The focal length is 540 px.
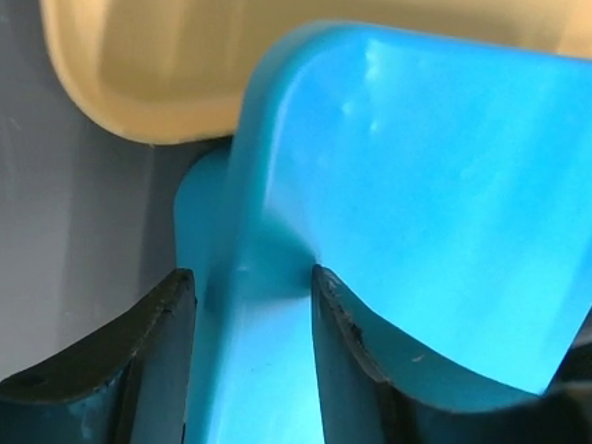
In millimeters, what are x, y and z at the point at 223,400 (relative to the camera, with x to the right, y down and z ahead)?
(-21, 51, 153)

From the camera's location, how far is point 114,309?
19.6 cm

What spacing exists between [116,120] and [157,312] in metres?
0.065

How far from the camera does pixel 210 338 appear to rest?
0.480 feet

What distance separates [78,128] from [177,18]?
43mm

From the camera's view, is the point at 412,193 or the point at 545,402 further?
the point at 412,193

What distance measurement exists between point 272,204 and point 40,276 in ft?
0.301

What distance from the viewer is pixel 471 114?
153 mm

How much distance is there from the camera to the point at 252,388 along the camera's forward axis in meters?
0.156

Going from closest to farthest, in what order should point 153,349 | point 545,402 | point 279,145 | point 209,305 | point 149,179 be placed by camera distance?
1. point 545,402
2. point 153,349
3. point 279,145
4. point 209,305
5. point 149,179

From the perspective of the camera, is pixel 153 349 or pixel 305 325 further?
pixel 305 325

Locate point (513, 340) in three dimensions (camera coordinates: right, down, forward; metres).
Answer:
(0.088, 0.048, 0.228)

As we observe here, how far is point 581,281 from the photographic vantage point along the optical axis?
9.20 inches

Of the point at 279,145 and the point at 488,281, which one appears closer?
the point at 279,145

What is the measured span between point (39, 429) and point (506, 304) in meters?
0.196

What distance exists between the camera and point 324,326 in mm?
115

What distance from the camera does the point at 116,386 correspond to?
71 millimetres

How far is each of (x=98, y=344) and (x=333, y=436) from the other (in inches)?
1.89

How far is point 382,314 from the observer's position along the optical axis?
0.174 meters

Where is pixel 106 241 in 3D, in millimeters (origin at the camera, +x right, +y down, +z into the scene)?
(-65, 7, 179)

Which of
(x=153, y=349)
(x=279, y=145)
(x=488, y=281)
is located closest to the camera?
(x=153, y=349)

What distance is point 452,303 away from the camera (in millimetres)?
192
